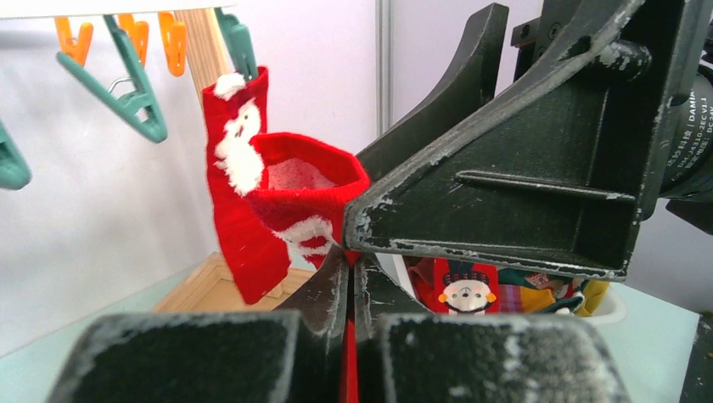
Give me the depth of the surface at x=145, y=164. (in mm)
It's about 577 mm away.

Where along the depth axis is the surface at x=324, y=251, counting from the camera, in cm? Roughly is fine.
It's about 13 cm away.

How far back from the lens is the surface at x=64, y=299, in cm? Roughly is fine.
About 56 cm from the camera.

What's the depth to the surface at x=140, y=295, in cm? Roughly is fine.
Around 63 cm.

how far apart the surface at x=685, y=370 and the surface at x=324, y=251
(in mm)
About 597 mm, straight-line.

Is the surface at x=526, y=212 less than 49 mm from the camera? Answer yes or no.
No

